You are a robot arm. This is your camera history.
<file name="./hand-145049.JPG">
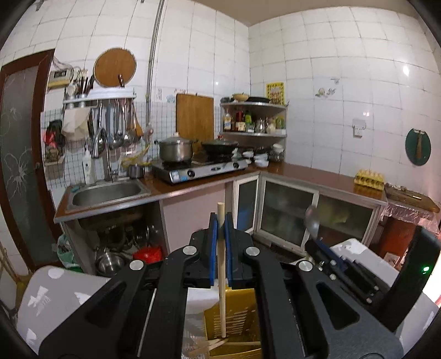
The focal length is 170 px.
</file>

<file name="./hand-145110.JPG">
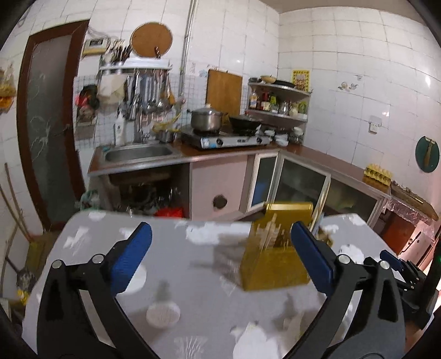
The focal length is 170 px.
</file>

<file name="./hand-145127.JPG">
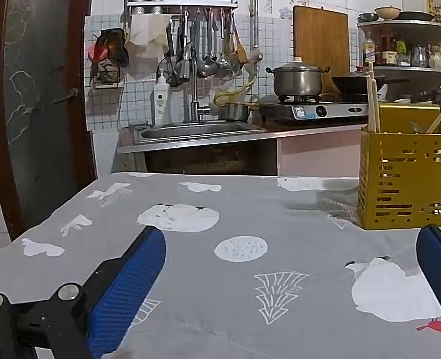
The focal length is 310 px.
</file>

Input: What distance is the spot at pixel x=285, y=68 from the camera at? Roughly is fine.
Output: 1.4 m.
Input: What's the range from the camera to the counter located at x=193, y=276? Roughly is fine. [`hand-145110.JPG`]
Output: 0.3 m.
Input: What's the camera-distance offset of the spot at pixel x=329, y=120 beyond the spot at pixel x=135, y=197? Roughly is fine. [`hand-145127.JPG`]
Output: 0.8 m.
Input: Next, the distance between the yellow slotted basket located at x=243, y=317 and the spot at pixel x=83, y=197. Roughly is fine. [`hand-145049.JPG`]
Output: 1.1 m.
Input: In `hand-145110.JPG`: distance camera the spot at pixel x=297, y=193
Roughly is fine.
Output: 1.5 m.
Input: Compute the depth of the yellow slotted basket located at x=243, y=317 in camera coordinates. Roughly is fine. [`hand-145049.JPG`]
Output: 0.2 m.
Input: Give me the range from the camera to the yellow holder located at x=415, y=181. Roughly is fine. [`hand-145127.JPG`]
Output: 0.3 m.
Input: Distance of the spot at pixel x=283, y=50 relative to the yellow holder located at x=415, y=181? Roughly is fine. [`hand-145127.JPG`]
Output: 1.6 m.
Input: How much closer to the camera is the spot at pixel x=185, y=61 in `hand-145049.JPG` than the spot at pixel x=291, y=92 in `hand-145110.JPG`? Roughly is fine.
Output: 0.3 m.
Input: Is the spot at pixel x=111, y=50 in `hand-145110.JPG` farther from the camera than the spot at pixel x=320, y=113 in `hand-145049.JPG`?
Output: Nope.
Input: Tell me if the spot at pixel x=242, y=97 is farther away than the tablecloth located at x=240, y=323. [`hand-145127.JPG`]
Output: Yep.
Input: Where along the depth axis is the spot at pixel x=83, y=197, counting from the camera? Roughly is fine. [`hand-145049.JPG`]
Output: 0.8 m.
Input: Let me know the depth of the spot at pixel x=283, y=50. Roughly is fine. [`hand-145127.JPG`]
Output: 1.7 m.
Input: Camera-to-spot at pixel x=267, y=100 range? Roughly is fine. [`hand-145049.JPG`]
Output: 1.7 m.
